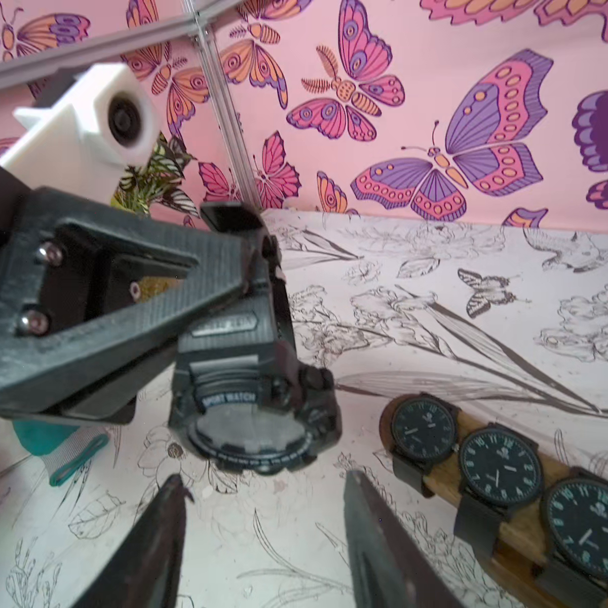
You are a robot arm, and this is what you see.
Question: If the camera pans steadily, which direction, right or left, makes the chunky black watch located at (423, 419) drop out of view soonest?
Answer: left

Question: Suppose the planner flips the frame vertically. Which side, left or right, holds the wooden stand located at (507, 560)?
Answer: right

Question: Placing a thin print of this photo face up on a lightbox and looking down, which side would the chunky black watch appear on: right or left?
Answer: right

